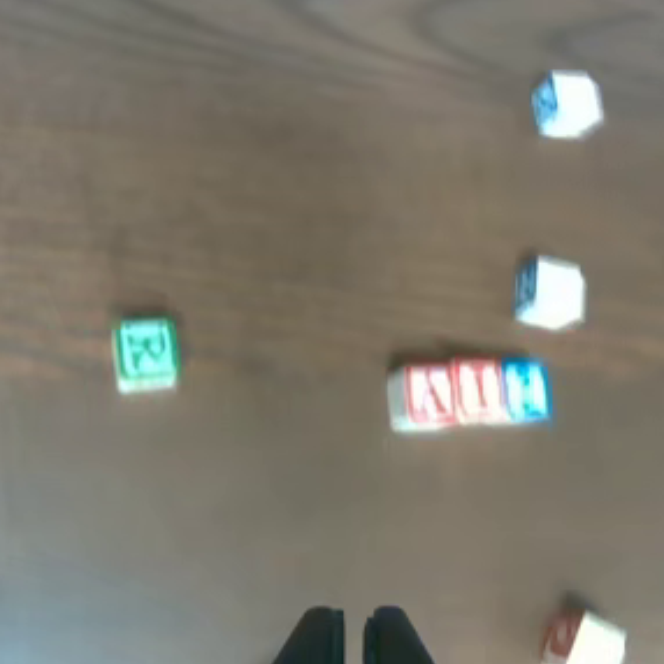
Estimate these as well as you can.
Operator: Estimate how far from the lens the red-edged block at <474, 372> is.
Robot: 437 millimetres
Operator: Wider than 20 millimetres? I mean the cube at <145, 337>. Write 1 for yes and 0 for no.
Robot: 1
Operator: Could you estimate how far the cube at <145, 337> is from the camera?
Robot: 388 millimetres
